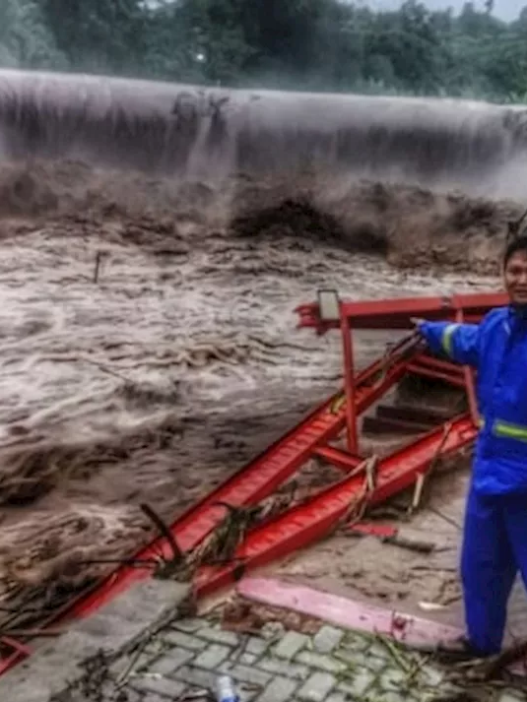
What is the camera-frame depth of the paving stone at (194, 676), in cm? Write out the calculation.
Edges: (165, 675), (214, 688)
Real size across the line of sight ≈ 18.3 cm
Size in the image = sqrt((214 - 165)^2 + (688 - 675)^2) = 51 px
Focal length ≈ 910 px
Depth = focal length * real size / size in the image = 910 * 18.3 / 51 = 326.5 cm
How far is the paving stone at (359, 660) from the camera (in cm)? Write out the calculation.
Edges: (333, 655), (386, 665)
Real size across the line of sight ≈ 20.5 cm
Size in the image = sqrt((386 - 333)^2 + (665 - 655)^2) = 54 px
Depth = focal length * real size / size in the image = 910 * 20.5 / 54 = 345.5 cm
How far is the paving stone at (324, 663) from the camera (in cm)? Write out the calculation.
Edges: (297, 655), (347, 668)
Real size across the line of sight ≈ 19.4 cm
Size in the image = sqrt((347 - 297)^2 + (668 - 655)^2) = 52 px
Depth = focal length * real size / size in the image = 910 * 19.4 / 52 = 339.5 cm
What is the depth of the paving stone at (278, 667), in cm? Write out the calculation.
Edges: (253, 664), (309, 672)
Real size across the line of sight ≈ 20.7 cm
Size in the image = sqrt((309 - 253)^2 + (672 - 664)^2) = 57 px
Depth = focal length * real size / size in the image = 910 * 20.7 / 57 = 330.5 cm
